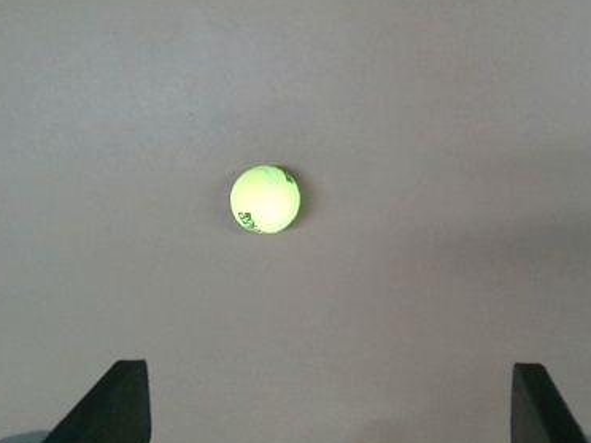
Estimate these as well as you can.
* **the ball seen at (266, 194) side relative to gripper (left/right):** Left.
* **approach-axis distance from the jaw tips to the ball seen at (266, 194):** 432 millimeters.
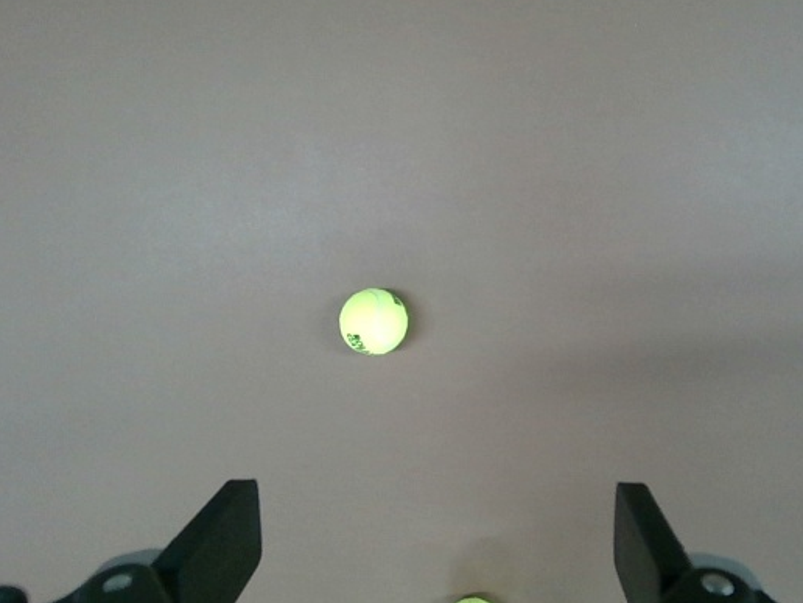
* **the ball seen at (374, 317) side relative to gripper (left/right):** Left.
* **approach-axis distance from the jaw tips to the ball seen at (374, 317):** 432 millimeters.
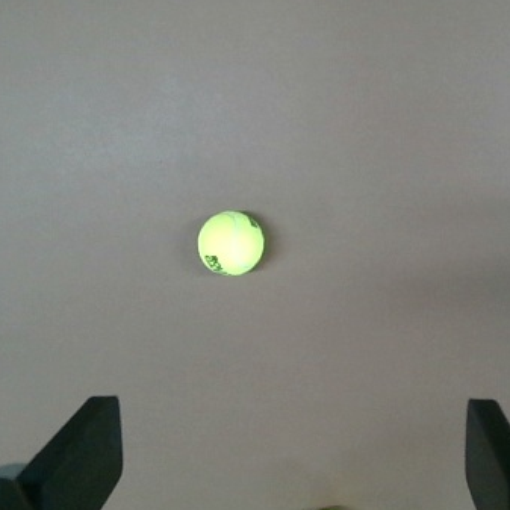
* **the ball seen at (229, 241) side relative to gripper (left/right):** Left.
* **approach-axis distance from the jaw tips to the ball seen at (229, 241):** 431 millimeters.
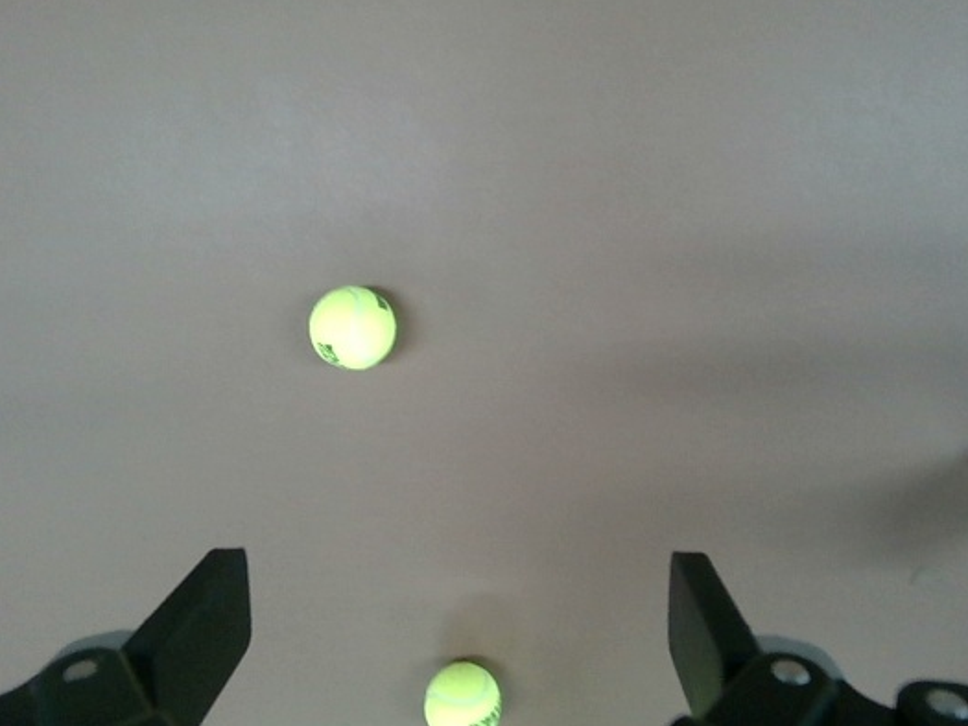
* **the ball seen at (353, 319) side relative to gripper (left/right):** Left.
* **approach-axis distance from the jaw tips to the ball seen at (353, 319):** 400 millimeters.
